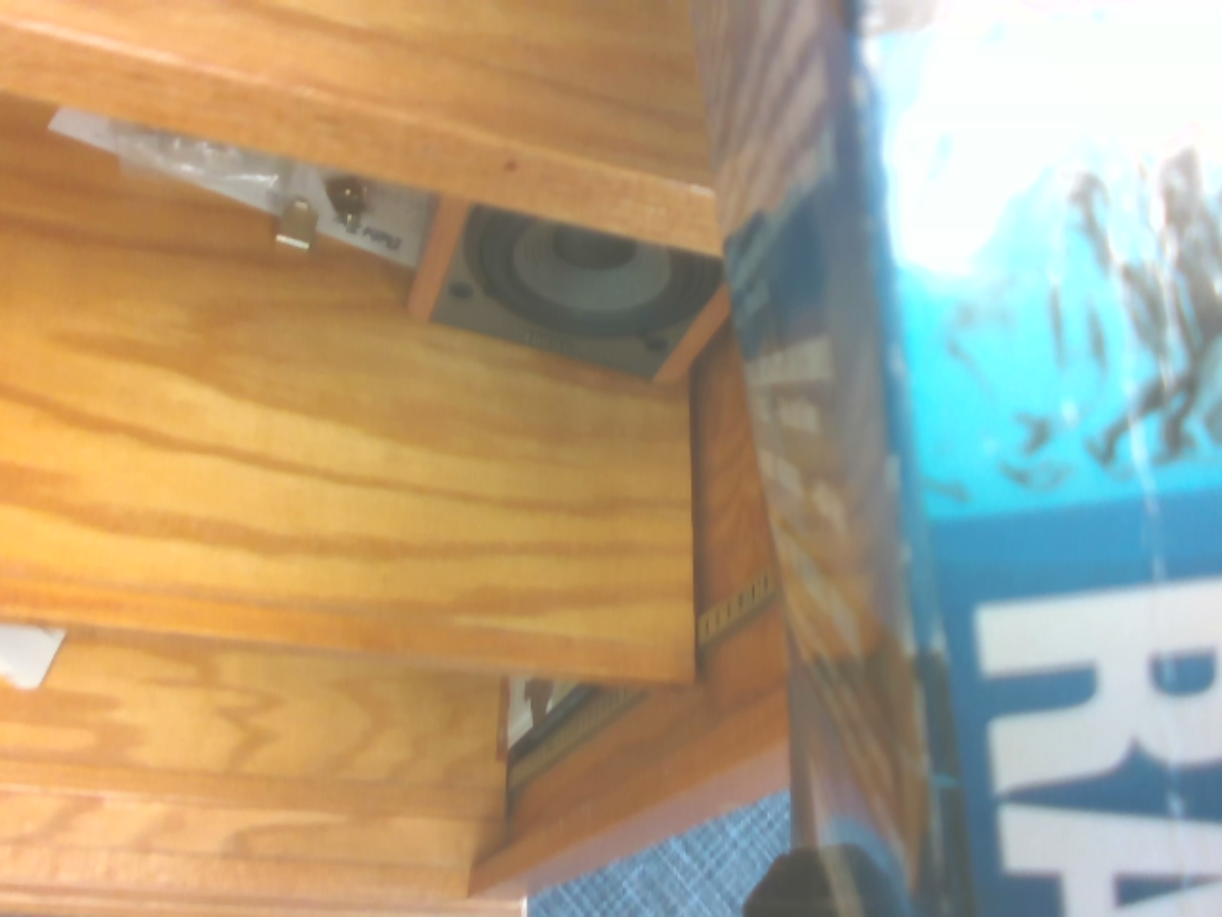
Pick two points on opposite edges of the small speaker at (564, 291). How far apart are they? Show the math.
Actual span ≈ 13.3 cm
Edges: (448, 265), (716, 325)
Span in pixels = √((716 − 448)² + (325 − 265)²) = 275 px
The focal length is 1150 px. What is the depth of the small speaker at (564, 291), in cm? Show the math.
Depth = focal length × actual span ÷ span in pixels = 1150 × 13.3 ÷ 275 = 55.6 cm
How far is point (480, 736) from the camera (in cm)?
87.5
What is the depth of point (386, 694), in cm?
86.3
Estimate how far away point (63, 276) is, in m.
0.522
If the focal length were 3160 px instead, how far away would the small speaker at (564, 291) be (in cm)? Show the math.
Depth = focal length × actual span ÷ span in pixels = 3160 × 13.3 ÷ 275 = 152.8 cm
